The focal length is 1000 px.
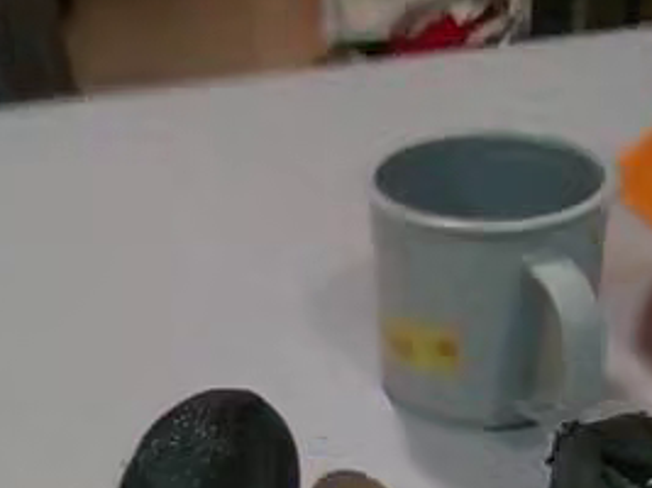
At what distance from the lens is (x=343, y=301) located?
0.426 metres

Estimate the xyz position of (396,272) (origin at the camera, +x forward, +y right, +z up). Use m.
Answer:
(0.328, 0.023, -0.010)

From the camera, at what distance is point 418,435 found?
1.117 ft

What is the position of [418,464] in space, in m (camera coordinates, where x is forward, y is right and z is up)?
(0.328, 0.031, -0.074)

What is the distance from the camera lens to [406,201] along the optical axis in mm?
361

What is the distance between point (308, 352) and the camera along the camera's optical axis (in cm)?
39.3

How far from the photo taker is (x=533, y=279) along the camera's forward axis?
29.9cm

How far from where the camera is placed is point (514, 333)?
1.019ft

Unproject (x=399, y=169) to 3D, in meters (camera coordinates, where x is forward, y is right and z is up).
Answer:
(0.356, 0.026, 0.025)

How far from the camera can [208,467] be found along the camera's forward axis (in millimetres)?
79

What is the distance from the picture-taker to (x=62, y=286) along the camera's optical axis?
0.454 meters

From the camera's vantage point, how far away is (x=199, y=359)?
1.289 feet
